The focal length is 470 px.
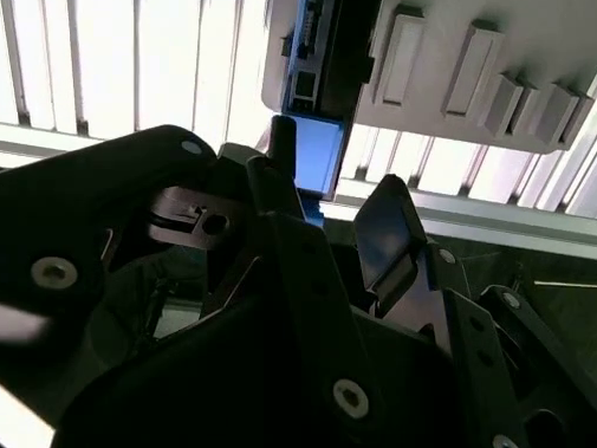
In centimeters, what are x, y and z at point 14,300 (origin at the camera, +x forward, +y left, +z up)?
(6.2, 3.7, -1.0)

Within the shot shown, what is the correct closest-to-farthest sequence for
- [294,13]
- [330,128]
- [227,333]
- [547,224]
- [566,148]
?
[227,333] < [330,128] < [294,13] < [566,148] < [547,224]

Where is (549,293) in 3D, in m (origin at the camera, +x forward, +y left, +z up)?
(1.323, -0.710, -0.198)

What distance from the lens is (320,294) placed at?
0.265 ft

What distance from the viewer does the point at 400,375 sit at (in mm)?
82

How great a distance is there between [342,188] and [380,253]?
0.214 metres

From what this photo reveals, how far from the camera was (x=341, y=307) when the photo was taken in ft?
0.264

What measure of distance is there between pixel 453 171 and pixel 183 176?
0.274 metres

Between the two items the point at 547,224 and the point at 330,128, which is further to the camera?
the point at 547,224

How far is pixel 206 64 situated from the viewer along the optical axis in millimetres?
297

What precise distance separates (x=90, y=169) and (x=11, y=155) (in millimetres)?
300

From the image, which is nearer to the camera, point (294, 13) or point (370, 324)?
point (370, 324)

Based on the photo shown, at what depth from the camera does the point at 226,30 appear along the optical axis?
0.284 m

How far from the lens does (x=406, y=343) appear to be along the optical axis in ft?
0.292

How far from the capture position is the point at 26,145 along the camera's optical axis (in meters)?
0.332

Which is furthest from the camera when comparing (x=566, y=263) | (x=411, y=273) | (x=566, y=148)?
(x=566, y=263)

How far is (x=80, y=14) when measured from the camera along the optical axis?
0.280 metres

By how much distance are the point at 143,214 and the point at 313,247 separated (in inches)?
1.56

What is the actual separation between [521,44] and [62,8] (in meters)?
0.282

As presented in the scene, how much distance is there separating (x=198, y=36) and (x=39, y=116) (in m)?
0.128

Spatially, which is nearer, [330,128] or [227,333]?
[227,333]

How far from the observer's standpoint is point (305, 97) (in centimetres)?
15.0

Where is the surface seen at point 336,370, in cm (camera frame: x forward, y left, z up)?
(6.8, -0.5, -2.1)
